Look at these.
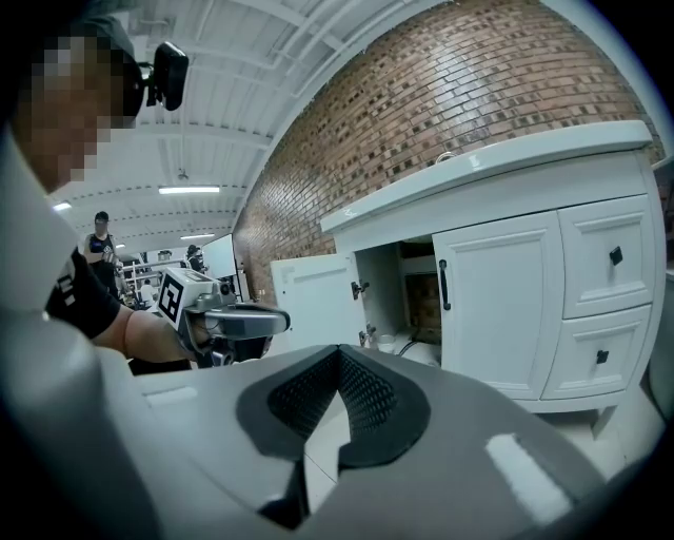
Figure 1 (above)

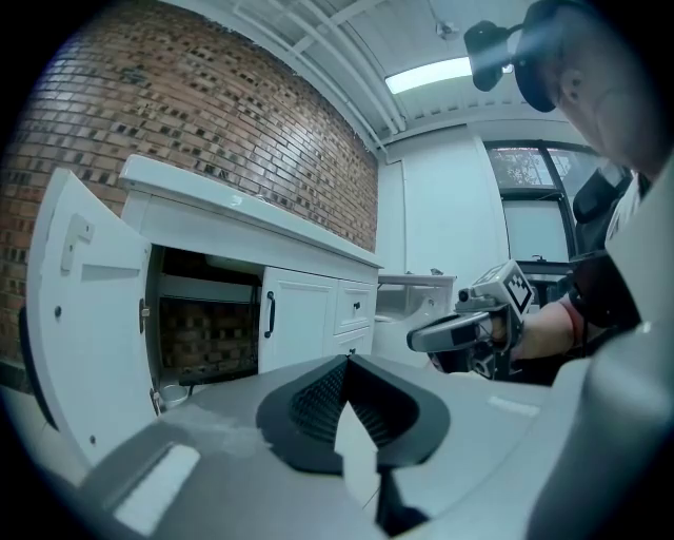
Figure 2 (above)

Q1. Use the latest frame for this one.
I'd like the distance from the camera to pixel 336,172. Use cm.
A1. 132.5

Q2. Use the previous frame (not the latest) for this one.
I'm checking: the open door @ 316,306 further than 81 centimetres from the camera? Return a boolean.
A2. false

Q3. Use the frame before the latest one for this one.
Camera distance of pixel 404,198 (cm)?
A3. 36.0

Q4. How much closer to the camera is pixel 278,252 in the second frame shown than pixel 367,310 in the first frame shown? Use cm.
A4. 17.2

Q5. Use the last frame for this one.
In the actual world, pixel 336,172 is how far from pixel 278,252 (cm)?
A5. 124.7

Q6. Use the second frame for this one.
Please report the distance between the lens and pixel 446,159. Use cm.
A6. 150.7

